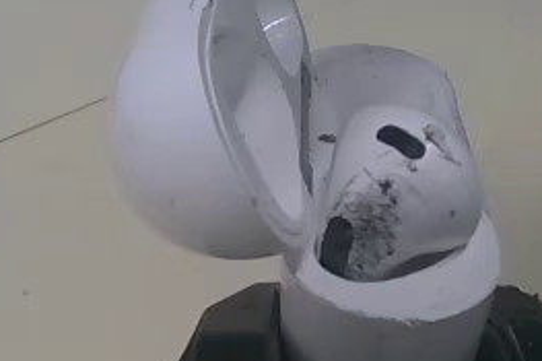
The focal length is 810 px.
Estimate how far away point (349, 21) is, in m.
0.39
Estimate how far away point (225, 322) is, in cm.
7.7
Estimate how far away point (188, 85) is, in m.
0.06
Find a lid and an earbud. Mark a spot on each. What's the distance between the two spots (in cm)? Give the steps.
Lid: pixel (213, 166), depth ≈ 6.4 cm
Earbud: pixel (400, 207), depth ≈ 7.0 cm
Gap across the image ≈ 1.6 cm
Depth gap = 7.0 - 6.4 = 0.6 cm
Distance = √(gap across the image² + depth gap²) = √(1.6² + 0.6²) = 1.7 cm
